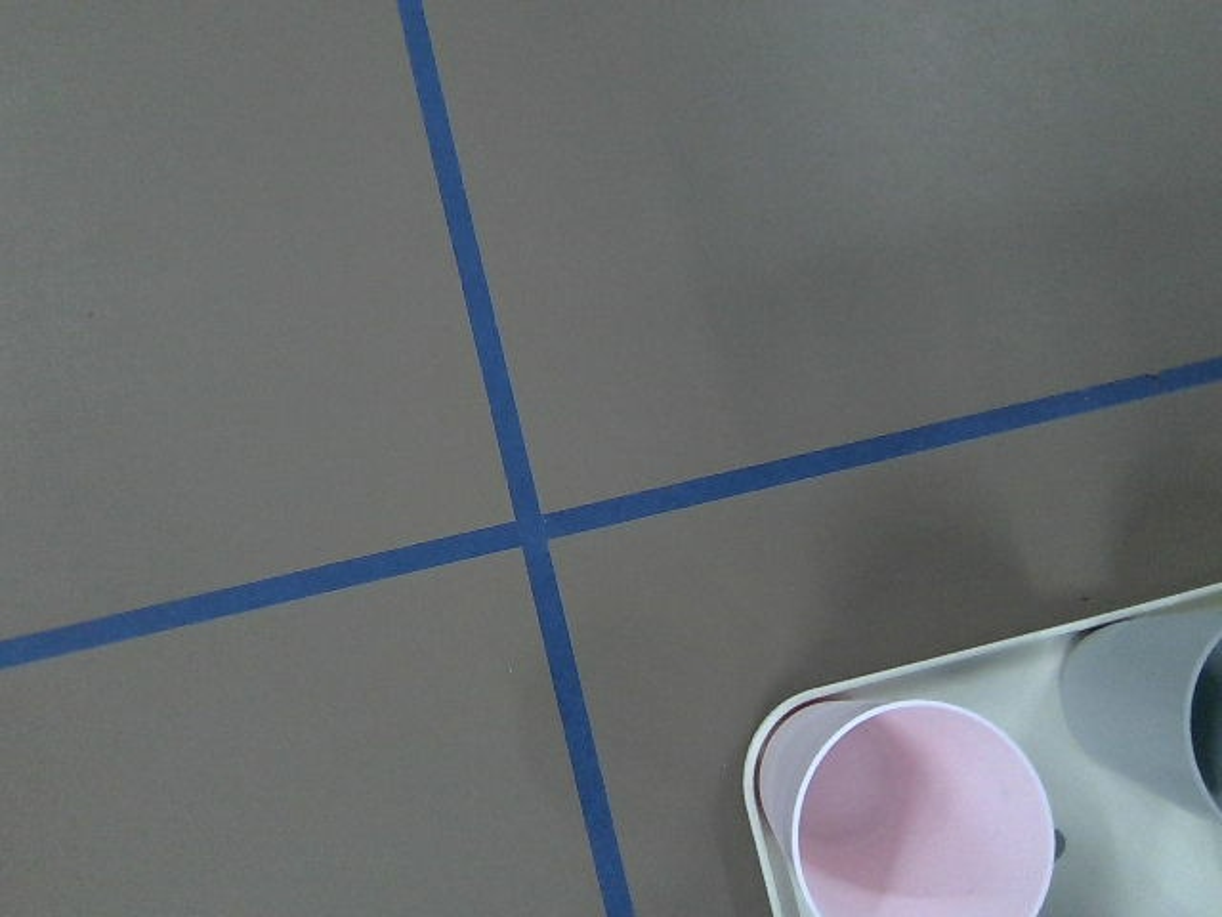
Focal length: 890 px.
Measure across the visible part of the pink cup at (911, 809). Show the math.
True span ≈ 8.9 cm
Edges: (764, 809), (1049, 809)
Span in pixels = 1049 − 764 = 285 px
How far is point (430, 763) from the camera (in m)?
0.322
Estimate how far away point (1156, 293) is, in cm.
37.5
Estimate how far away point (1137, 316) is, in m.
0.372
